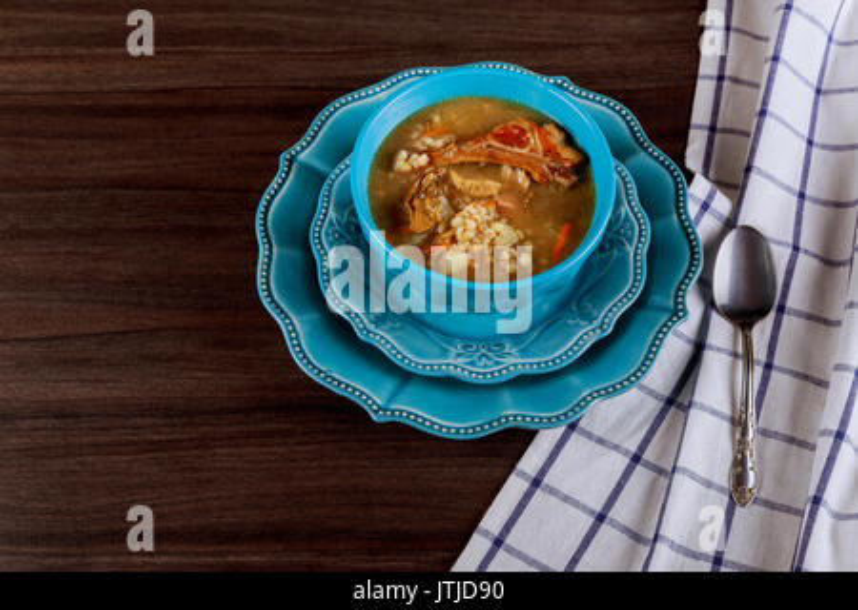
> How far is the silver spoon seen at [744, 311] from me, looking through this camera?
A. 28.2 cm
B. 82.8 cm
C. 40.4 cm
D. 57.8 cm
B.
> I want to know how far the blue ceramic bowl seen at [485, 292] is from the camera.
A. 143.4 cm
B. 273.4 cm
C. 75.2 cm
C.
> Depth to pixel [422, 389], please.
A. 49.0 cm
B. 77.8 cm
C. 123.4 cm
B.
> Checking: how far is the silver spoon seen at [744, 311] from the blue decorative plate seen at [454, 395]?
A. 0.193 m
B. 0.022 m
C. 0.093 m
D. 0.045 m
A.
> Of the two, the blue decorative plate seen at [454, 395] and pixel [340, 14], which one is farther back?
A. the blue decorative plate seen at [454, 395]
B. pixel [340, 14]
B.
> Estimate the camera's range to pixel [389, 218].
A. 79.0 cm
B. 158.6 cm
A.
